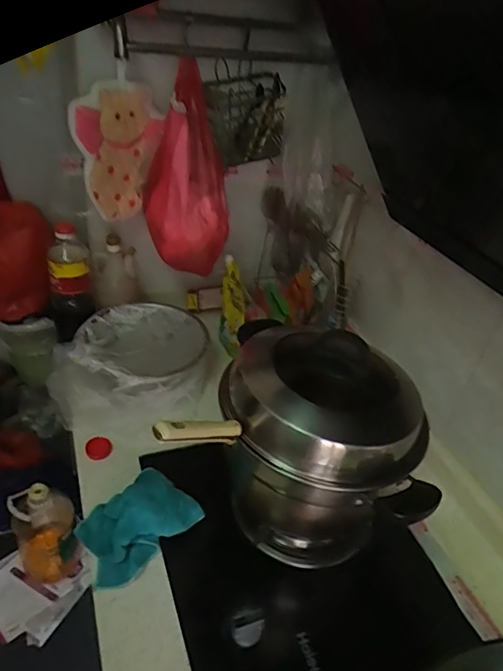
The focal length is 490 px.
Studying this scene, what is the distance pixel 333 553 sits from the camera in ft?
2.388

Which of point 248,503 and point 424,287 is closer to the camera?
point 248,503

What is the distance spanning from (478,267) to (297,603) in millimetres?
762

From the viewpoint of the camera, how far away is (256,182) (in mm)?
1141

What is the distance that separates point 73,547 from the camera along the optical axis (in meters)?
1.416

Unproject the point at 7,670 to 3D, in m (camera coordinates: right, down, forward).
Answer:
(-0.633, 0.867, 1.261)

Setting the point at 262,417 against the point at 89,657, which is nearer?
the point at 262,417

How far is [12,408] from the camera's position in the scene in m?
1.473

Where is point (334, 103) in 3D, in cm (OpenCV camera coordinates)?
(17.0, -47.4, 99.4)

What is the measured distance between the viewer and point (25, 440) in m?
1.482

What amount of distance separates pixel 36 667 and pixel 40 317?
0.928 metres

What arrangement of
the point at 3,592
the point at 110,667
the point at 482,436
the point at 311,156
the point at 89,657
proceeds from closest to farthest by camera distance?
the point at 110,667 → the point at 482,436 → the point at 311,156 → the point at 89,657 → the point at 3,592

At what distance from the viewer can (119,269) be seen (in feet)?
3.321

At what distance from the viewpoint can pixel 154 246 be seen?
3.550ft

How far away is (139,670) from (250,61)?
1014mm

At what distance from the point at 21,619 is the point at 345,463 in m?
1.241

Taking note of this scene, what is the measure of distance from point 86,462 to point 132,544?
0.180 m

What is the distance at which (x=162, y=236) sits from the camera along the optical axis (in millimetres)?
984

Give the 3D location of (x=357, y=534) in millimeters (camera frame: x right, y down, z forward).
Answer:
(157, 296, 724)

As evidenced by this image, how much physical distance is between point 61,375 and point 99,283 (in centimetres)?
22.3

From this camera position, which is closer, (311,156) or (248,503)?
(248,503)

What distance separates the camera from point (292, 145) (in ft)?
3.218

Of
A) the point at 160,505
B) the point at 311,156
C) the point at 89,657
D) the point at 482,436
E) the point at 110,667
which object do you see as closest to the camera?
the point at 110,667
